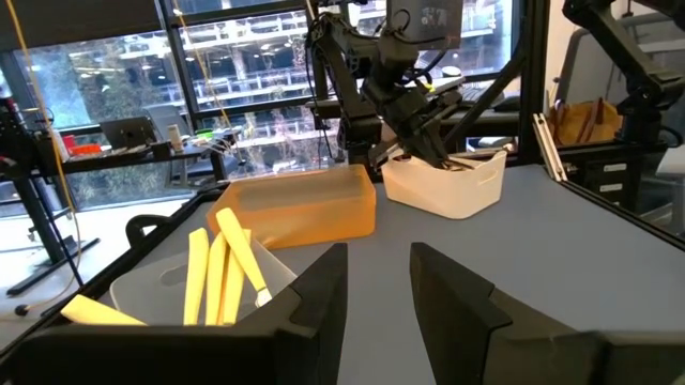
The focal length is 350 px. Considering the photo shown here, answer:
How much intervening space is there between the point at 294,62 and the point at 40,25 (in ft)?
7.884

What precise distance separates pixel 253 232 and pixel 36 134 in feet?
7.386

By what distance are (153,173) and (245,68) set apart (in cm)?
133.4

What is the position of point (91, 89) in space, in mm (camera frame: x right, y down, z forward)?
(-2411, -1015, 3247)

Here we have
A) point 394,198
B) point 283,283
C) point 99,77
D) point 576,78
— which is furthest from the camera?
point 99,77

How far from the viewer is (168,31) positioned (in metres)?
3.173

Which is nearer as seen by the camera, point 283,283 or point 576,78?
point 283,283

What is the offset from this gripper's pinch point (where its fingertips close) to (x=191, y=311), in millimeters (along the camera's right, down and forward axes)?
(-146, 82, 193)

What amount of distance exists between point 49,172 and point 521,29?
253.3 cm

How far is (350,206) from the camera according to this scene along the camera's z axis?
509 mm

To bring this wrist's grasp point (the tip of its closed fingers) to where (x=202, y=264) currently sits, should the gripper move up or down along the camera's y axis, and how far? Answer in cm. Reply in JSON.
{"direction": "down", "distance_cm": 5.0}

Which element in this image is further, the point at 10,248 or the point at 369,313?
the point at 10,248

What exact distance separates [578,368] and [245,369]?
0.124 ft

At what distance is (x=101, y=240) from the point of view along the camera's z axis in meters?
2.781

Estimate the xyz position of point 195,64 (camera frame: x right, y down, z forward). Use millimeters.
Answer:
(-1433, -1254, 3277)

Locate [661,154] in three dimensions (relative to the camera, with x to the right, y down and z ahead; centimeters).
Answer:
(70.0, -9.2, 75.9)

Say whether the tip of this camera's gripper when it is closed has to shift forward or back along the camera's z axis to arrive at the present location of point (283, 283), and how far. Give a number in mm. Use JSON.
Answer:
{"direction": "forward", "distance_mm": 212}

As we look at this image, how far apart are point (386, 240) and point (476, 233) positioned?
12.9 centimetres

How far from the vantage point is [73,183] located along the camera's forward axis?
3.258 meters

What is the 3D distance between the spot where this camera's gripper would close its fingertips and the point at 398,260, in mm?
353

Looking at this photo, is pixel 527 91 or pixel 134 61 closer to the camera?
pixel 527 91

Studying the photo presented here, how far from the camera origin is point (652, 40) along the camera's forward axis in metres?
2.054

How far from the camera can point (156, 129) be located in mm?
2265

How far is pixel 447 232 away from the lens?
0.508m

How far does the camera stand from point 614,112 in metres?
1.303

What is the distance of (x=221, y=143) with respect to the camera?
224.3 centimetres

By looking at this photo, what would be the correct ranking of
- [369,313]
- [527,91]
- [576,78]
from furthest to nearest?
[576,78] → [527,91] → [369,313]
